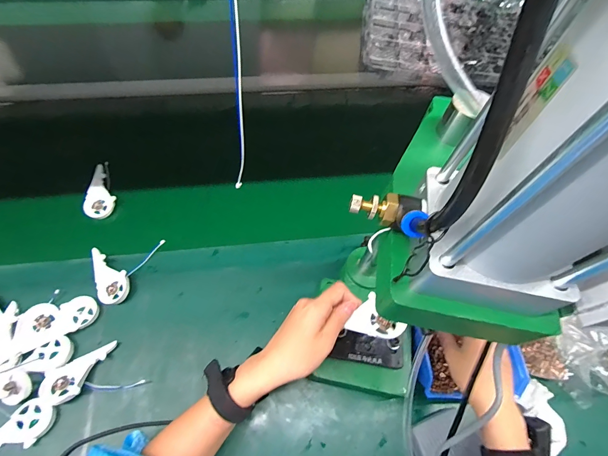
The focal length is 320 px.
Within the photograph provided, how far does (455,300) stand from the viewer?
0.187 metres

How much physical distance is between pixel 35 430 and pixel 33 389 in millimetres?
49

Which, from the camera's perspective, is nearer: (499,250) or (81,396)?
(499,250)

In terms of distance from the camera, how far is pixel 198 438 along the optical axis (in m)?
0.298

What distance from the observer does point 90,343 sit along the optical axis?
415 millimetres

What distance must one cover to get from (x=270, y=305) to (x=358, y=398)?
0.172 metres

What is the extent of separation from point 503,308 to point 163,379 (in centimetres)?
40.5

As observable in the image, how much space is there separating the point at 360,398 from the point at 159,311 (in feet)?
1.016

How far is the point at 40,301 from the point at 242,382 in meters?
0.348

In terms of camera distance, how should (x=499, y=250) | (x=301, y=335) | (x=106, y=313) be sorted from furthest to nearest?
(x=106, y=313) → (x=301, y=335) → (x=499, y=250)

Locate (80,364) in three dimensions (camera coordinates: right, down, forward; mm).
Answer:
(-300, 184, 399)

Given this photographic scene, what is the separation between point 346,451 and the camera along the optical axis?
38.9cm

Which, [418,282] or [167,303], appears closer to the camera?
[418,282]

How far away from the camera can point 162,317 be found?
45.1 cm

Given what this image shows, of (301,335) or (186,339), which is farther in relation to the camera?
(186,339)

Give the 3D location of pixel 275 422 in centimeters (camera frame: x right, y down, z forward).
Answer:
(-3.7, 25.0, 39.6)

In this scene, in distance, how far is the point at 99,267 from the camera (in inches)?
18.12

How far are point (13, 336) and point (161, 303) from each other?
188mm

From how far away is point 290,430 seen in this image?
39.3 centimetres

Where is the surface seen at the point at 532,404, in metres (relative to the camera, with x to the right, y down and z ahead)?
(0.291, 0.229, 0.422)

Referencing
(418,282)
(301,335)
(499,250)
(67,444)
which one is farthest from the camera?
(67,444)

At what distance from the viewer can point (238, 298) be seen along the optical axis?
0.477m

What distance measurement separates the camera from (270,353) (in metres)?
0.308
